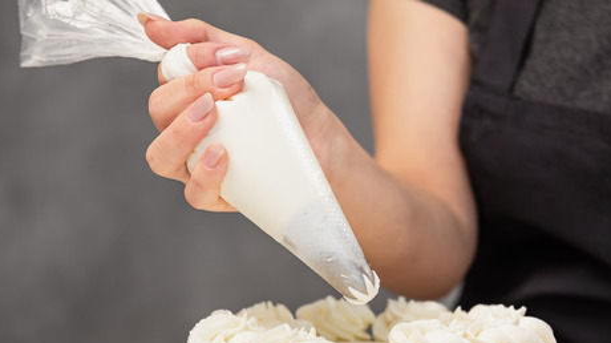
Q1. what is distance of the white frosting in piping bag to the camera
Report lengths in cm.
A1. 81.5 cm

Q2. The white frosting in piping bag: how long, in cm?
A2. 15.7 cm

